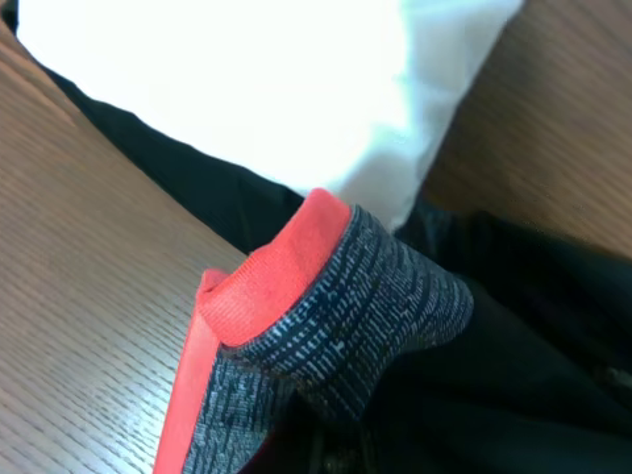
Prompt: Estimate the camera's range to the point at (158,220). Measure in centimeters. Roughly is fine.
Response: approximately 21 cm

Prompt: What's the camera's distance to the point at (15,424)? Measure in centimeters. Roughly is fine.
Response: approximately 21 cm

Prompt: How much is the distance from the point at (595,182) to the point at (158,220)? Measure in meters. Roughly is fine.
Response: approximately 0.23 m

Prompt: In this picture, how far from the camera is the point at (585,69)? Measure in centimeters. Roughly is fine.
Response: approximately 22 cm

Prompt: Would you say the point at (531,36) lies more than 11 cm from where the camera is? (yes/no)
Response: yes

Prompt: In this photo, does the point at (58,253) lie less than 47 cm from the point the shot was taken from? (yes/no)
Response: yes

